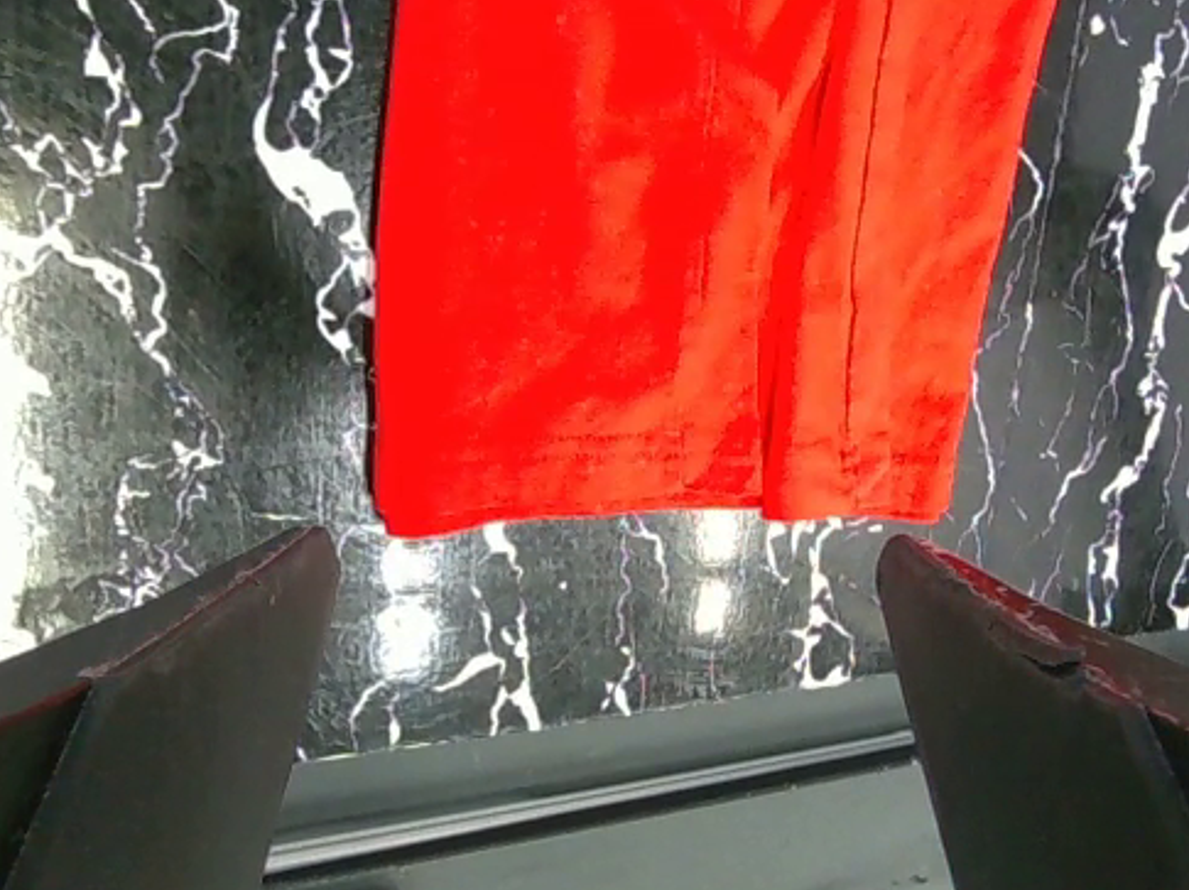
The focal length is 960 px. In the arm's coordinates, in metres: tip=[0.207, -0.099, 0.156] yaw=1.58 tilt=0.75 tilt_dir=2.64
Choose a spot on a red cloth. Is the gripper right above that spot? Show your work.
Red cloth: at (717, 72)
Where the gripper would land: (411, 394)
Gap right in the image ≈ 0.095 m
Gap up in the image ≈ 0.093 m
Image right, in the arm's axes = (cos(yaw), sin(yaw)) = (cos(1.58), sin(1.58)) = (-0.009, 1.000)
Image up, in the arm's axes = (-sin(yaw), cos(yaw)) = (-1.000, -0.009)
Move = gap right * image right + gap up * image up = 0.095 * (-0.009, 1.000) + 0.093 * (-1.000, -0.009) = (-0.094, 0.094) m
Target = tip + move = (0.207, -0.099) + (-0.094, 0.094) = (0.113, -0.005) m
Distance to move = sqrt((-0.094)^2 + 0.094^2) = 0.133 m
Lined up (within 0.02 m)? 0.133 >= 0.02, so no
